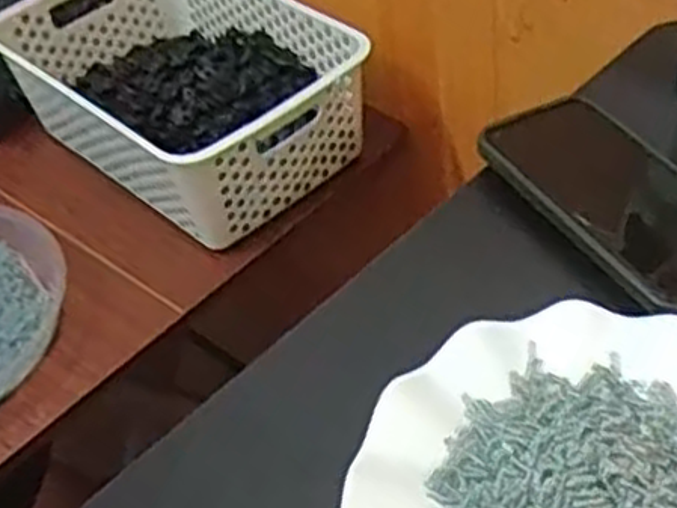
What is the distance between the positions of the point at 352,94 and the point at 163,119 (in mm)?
165

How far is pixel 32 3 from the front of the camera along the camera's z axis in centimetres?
97.5

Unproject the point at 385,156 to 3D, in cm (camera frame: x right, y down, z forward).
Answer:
(4.7, -9.1, 94.2)

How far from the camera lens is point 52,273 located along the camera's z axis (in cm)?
83.5

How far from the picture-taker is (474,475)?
0.40 metres

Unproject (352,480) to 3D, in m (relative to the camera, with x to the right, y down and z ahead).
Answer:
(0.006, 0.091, 0.395)

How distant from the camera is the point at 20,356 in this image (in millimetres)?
787

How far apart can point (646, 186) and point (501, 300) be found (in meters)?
0.20

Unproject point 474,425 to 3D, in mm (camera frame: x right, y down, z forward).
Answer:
(59, 74, 419)

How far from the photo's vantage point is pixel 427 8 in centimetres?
84.6

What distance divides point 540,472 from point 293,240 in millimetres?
547

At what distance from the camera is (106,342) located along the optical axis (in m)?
0.80

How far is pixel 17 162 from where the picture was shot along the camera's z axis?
97.7 cm

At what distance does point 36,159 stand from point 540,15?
1.631 feet

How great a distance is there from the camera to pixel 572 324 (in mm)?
438

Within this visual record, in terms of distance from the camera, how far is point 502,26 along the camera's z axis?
2.508ft
